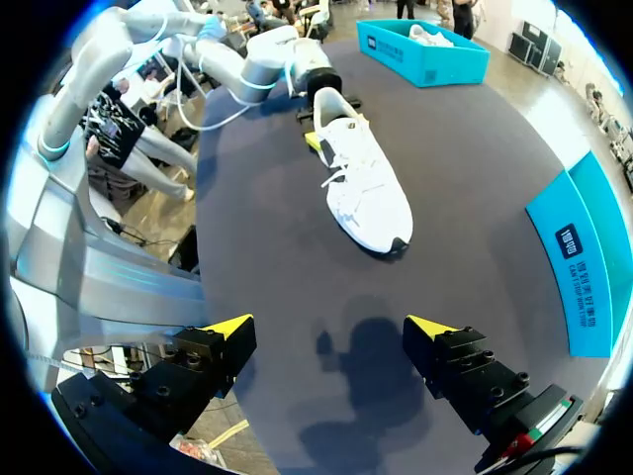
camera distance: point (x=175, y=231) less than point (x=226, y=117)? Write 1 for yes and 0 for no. 0
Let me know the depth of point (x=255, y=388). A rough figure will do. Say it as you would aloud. Eleven inches.
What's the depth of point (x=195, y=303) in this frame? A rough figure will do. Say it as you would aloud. Twenty-five inches.
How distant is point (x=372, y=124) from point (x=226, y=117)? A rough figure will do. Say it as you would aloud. Eighteen inches.
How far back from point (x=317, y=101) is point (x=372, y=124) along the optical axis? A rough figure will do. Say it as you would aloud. Four inches.
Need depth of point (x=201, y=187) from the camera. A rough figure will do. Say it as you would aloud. Seventeen inches.
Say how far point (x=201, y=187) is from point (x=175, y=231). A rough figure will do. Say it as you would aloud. Fifty-six inches.
